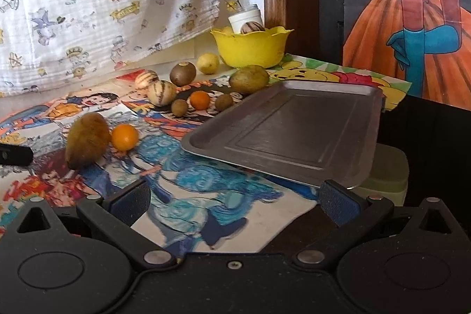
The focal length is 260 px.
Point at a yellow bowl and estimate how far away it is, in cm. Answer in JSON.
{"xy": [262, 48], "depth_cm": 59.8}
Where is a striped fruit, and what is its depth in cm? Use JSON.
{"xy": [162, 93], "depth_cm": 41.2}
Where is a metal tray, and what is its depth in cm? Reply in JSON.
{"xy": [304, 132], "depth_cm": 31.7}
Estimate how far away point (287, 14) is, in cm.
72.9
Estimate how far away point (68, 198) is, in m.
0.207
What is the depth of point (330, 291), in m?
0.044
